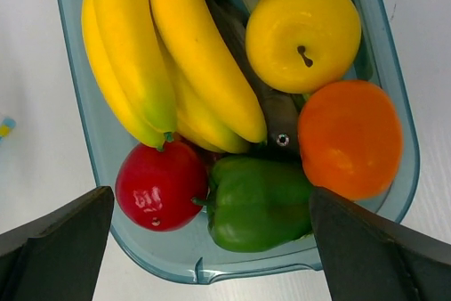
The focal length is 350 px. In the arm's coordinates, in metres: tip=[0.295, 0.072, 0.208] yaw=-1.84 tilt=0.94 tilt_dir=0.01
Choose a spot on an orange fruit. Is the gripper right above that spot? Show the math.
Orange fruit: pixel (350, 139)
Spot straight below the gripper: (266, 178)
Error right in the picture ≈ 0.058 m
Error up in the picture ≈ 0.027 m
Picture right, in the arm's axes = (cos(yaw), sin(yaw)) = (cos(-1.84), sin(-1.84)) = (-0.266, -0.964)
Picture up, in the arm's axes = (-sin(yaw), cos(yaw)) = (0.964, -0.266)
Move = error right × picture right + error up × picture up = 0.058 × (-0.266, -0.964) + 0.027 × (0.964, -0.266) = (0.011, -0.063) m
Target = tip + move = (0.295, 0.072) + (0.011, -0.063) = (0.306, 0.009) m
Length of the move = √(0.011² + (-0.063)²) = 0.064 m
Lined up (within 0.02 m)? 0.064 ≥ 0.02, so no
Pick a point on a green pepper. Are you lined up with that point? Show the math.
Green pepper: pixel (259, 204)
Spot straight below the gripper: (266, 178)
Error right in the picture ≈ -0.004 m
Error up in the picture ≈ -0.018 m
Picture right, in the arm's axes = (cos(yaw), sin(yaw)) = (cos(-1.84), sin(-1.84)) = (-0.266, -0.964)
Picture up, in the arm's axes = (-sin(yaw), cos(yaw)) = (0.964, -0.266)
Move = error right × picture right + error up × picture up = -0.004 × (-0.266, -0.964) + (-0.018) × (0.964, -0.266) = (-0.016, 0.009) m
Target = tip + move = (0.295, 0.072) + (-0.016, 0.009) = (0.279, 0.081) m
Length of the move = √((-0.016)² + 0.009²) = 0.018 m
Lined up (within 0.02 m)? 0.018 < 0.02, so yes
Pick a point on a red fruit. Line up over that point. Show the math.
Red fruit: pixel (161, 186)
Spot straight below the gripper: (266, 178)
Error right in the picture ≈ -0.077 m
Error up in the picture ≈ -0.006 m
Picture right, in the arm's axes = (cos(yaw), sin(yaw)) = (cos(-1.84), sin(-1.84)) = (-0.266, -0.964)
Picture up, in the arm's axes = (-sin(yaw), cos(yaw)) = (0.964, -0.266)
Move = error right × picture right + error up × picture up = -0.077 × (-0.266, -0.964) + (-0.006) × (0.964, -0.266) = (0.015, 0.076) m
Target = tip + move = (0.295, 0.072) + (0.015, 0.076) = (0.310, 0.148) m
Length of the move = √(0.015² + 0.076²) = 0.077 m
Lined up already (within 0.02 m)? 0.077 ≥ 0.02, so no
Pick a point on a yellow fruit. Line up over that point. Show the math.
Yellow fruit: pixel (302, 35)
Spot straight below the gripper: (266, 178)
Error right in the picture ≈ 0.031 m
Error up in the picture ≈ 0.095 m
Picture right, in the arm's axes = (cos(yaw), sin(yaw)) = (cos(-1.84), sin(-1.84)) = (-0.266, -0.964)
Picture up, in the arm's axes = (-sin(yaw), cos(yaw)) = (0.964, -0.266)
Move = error right × picture right + error up × picture up = 0.031 × (-0.266, -0.964) + 0.095 × (0.964, -0.266) = (0.083, -0.055) m
Target = tip + move = (0.295, 0.072) + (0.083, -0.055) = (0.378, 0.017) m
Length of the move = √(0.083² + (-0.055)²) = 0.100 m
Lined up already (within 0.02 m)? 0.100 ≥ 0.02, so no
